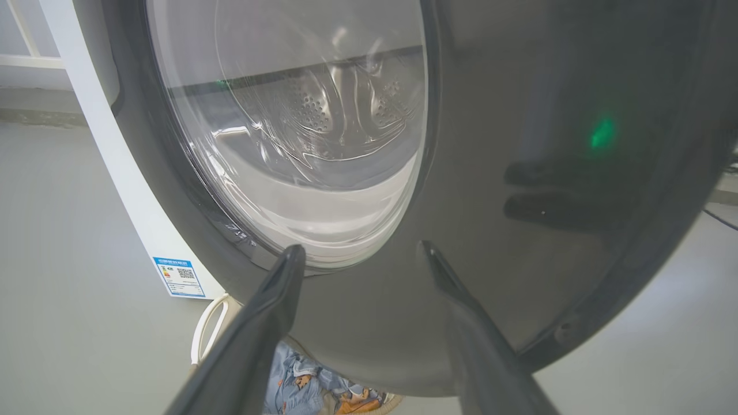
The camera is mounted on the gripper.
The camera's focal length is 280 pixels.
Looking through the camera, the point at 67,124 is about 1047 millimeters away.
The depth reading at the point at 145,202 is 410 millimeters.
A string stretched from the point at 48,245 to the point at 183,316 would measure 405 millimeters.
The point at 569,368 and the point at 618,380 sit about 89 millimeters from each other.
